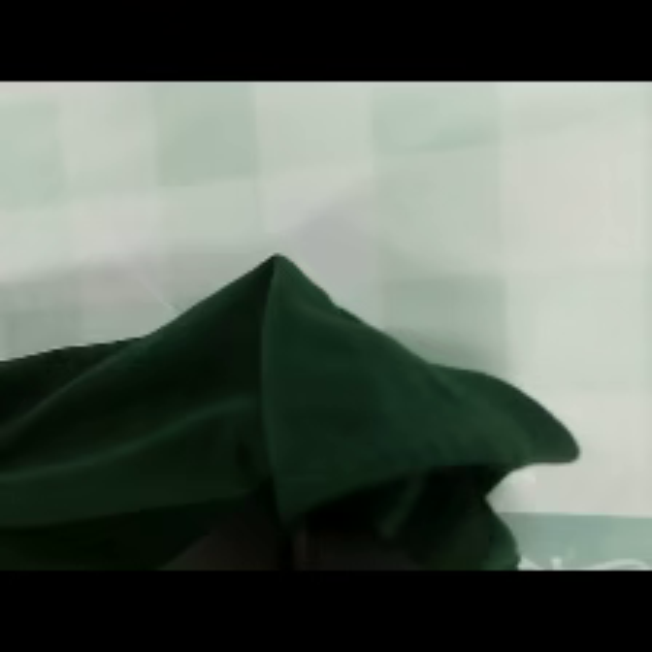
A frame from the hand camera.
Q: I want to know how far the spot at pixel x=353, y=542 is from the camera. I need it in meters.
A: 0.143 m.
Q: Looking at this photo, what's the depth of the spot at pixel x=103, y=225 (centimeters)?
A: 26.6 cm.
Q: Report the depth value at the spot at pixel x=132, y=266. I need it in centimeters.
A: 26.5 cm.
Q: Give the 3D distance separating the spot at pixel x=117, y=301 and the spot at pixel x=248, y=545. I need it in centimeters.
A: 15.6 cm.
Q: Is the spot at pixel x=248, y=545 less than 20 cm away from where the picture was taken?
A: Yes.
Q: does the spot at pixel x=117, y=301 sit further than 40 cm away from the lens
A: No.
